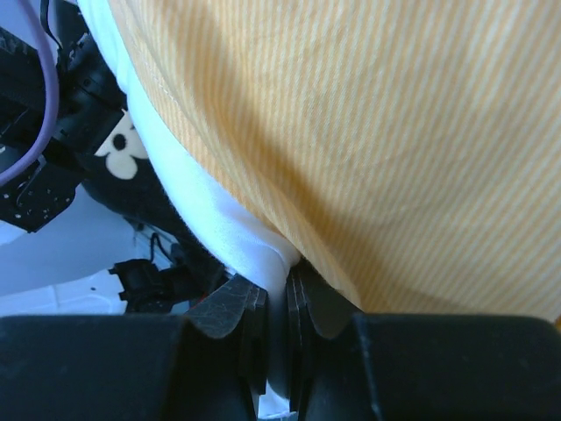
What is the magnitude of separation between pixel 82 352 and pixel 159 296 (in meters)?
0.544

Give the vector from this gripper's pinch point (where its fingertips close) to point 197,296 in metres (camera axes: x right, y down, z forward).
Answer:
(-0.136, 0.130, 0.442)

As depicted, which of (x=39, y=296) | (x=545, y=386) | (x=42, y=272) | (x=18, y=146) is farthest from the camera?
(x=42, y=272)

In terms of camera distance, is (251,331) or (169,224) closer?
(251,331)

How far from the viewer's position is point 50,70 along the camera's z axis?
10.06 inches

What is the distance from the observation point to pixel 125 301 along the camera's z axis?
19.20 inches

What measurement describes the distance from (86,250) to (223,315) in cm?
79.4

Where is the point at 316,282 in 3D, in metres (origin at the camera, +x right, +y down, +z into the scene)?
(0.011, 0.021, 0.099)

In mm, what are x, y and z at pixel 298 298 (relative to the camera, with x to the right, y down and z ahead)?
(5, 23, 90)

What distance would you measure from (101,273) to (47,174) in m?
0.256

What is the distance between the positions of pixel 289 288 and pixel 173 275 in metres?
0.514

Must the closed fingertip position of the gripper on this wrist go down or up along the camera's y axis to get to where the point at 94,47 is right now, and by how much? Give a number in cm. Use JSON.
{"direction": "up", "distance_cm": 15.0}

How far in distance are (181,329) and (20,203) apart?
0.333 meters

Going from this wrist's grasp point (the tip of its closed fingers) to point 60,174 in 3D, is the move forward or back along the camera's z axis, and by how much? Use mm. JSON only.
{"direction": "forward", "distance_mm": 144}

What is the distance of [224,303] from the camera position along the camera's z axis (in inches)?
3.32

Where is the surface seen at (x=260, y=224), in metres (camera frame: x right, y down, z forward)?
(-0.006, 0.005, 0.114)

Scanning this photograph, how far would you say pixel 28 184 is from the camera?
284 millimetres

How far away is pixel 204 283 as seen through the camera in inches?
23.01

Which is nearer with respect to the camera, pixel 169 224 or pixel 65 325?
pixel 65 325

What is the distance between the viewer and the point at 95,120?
0.969 feet

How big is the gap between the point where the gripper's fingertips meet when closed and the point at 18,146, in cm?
25.3

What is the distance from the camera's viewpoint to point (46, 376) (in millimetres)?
29

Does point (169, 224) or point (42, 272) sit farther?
point (42, 272)

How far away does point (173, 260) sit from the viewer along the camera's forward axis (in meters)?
0.662

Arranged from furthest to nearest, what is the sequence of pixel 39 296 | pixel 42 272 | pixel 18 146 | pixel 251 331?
pixel 42 272 → pixel 39 296 → pixel 18 146 → pixel 251 331

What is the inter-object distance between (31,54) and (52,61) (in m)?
0.014

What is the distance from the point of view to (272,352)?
0.333ft
